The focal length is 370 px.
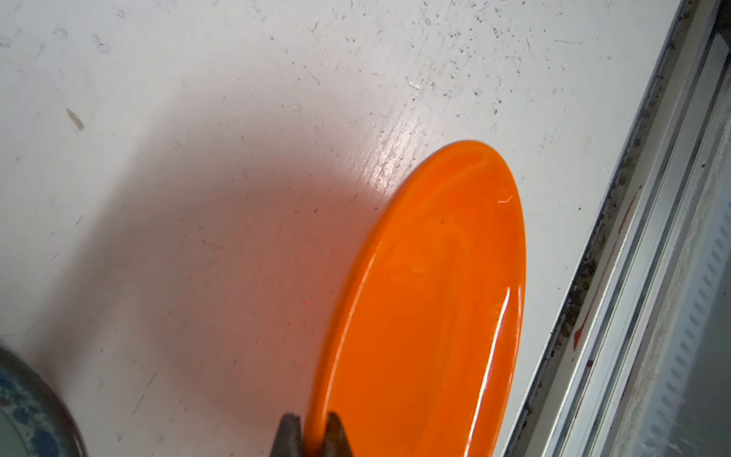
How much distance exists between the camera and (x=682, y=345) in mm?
346

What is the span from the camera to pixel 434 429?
0.495ft

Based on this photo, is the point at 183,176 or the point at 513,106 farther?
the point at 513,106

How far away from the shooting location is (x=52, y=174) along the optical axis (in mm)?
123

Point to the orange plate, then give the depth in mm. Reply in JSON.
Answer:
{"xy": [429, 340], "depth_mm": 143}

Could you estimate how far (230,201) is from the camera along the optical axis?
15.8cm

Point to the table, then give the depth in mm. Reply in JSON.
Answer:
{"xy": [123, 61], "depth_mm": 133}

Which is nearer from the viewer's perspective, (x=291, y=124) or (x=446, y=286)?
(x=446, y=286)

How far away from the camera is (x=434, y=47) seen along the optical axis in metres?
0.209

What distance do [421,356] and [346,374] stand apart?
38mm

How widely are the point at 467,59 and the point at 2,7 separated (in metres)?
0.215

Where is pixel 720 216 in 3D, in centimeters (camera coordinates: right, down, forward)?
(29.0, -1.1, 36.3)

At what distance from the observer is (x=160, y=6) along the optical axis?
0.138 metres

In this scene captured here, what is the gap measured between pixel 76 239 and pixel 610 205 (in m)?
0.330

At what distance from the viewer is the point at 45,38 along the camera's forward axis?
11.9 centimetres

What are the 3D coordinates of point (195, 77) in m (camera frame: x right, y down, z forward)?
(-0.072, -0.059, 0.147)

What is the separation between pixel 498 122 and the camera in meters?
0.237

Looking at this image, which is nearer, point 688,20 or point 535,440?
point 535,440

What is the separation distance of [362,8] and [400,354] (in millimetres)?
152
